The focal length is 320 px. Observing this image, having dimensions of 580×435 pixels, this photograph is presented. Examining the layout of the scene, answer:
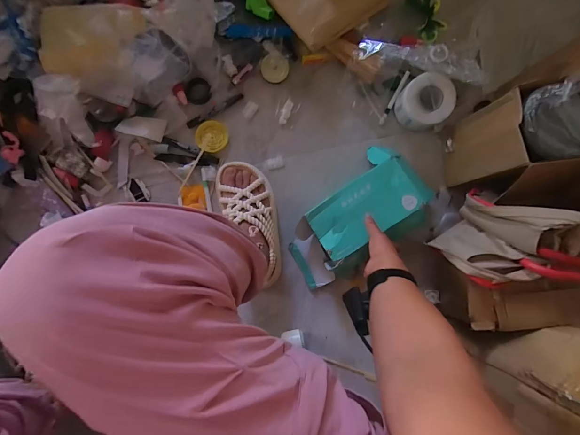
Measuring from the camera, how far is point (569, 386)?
37.2 centimetres

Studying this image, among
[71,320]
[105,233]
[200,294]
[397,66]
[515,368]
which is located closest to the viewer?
[71,320]

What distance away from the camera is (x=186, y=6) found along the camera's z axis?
0.599m

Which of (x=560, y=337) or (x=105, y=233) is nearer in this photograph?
(x=105, y=233)

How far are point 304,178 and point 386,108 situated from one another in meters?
0.230

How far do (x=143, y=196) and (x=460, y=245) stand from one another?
24.20 inches

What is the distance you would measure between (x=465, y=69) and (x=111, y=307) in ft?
2.181

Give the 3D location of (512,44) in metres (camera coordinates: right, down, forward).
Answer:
(0.477, -0.372, 0.679)

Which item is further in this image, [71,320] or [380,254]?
[380,254]

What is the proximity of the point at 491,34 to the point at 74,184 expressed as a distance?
92.7 cm

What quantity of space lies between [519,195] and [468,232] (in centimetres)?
13.2

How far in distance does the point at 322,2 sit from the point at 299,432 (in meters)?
0.691

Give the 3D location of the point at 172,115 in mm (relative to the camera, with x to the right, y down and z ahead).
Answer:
(-241, -210, 651)

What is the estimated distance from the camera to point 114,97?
612mm

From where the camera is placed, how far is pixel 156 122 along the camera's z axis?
0.643 m

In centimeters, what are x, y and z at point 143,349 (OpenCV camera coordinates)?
(-9.2, 8.3, 19.8)

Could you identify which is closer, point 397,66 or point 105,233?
point 105,233

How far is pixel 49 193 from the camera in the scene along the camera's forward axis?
616 mm

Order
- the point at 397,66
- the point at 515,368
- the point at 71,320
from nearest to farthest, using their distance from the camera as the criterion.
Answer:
the point at 71,320, the point at 515,368, the point at 397,66

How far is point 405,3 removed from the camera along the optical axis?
67.4 centimetres

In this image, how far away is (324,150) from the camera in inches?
26.23

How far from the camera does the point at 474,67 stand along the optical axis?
571 millimetres

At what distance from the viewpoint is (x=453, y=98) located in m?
0.604
